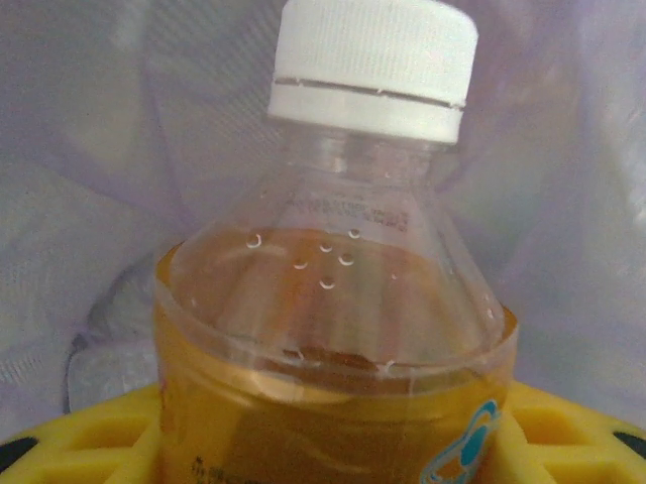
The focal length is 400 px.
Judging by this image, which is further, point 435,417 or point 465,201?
point 465,201

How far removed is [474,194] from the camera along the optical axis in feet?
0.96

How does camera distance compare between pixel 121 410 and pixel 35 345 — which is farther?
pixel 35 345

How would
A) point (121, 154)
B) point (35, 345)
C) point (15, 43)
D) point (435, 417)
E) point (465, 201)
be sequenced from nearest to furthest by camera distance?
1. point (435, 417)
2. point (15, 43)
3. point (121, 154)
4. point (35, 345)
5. point (465, 201)

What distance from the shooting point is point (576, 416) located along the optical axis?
6.4 cm

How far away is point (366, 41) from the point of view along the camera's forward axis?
0.06 metres

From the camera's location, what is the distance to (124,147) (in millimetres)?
132

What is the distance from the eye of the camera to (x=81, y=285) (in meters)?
0.21

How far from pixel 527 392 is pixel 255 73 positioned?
0.12 m

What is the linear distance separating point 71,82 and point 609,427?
0.13m

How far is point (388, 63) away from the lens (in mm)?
65

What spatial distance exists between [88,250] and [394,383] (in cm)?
18.3

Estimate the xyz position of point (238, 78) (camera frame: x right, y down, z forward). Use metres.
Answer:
(-0.027, -0.056, 0.133)

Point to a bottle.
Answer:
(333, 303)

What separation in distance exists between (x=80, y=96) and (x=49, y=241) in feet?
0.25

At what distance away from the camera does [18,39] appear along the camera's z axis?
0.08m

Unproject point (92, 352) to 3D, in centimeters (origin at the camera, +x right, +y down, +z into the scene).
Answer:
(-14.4, 7.0, 25.1)

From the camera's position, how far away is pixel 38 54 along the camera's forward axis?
3.51 inches
